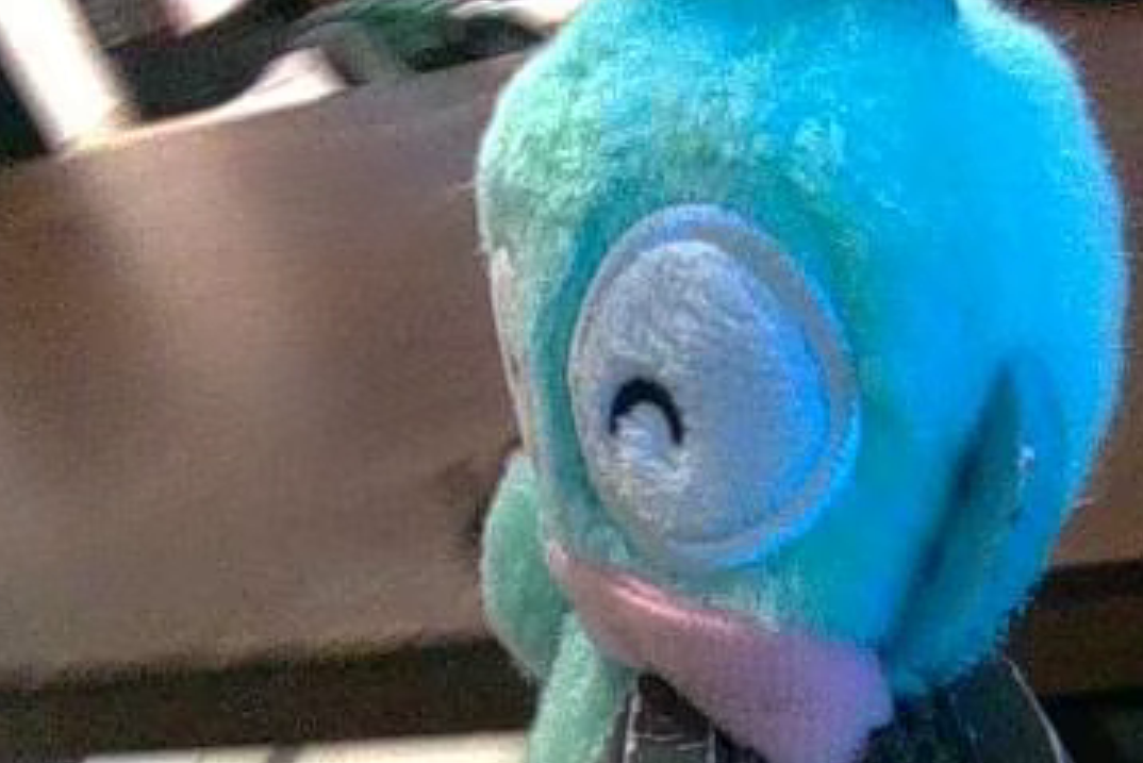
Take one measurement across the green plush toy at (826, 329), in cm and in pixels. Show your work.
Actual span ≈ 4.0 cm
Edge pixels: (504, 332), (1120, 327)
Apparent span = sqrt((1120 - 504)^2 + (332 - 327)^2) = 616 px
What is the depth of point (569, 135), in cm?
8.4
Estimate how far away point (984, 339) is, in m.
0.073
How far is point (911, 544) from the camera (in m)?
0.077
